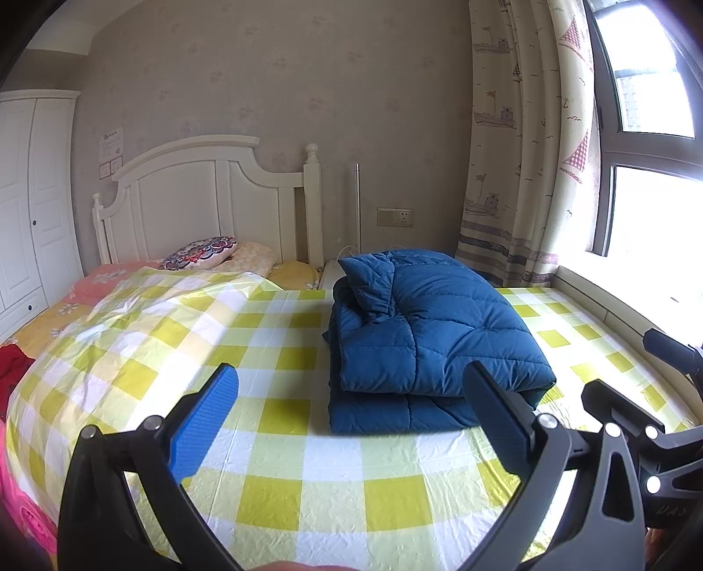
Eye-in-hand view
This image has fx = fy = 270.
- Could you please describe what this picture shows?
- A gripper with dark jaws reaches over a bed with a yellow-and-white checked cover and a folded blue quilted item on it, in a bedroom with a white headboard, a wardrobe and a curtained window.
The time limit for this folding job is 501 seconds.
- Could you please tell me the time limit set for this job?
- 501 seconds
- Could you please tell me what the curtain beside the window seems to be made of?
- Printed fabric
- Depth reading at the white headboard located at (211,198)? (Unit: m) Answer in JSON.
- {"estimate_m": 1.153}
